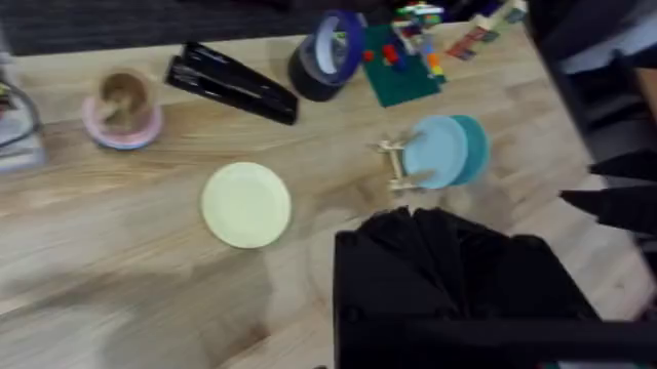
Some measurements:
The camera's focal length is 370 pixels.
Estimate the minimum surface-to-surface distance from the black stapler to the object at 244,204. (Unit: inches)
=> 3.0
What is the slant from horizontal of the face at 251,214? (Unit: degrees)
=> 0
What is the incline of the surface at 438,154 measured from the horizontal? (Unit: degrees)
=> 82
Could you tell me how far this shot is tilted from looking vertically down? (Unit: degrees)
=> 34
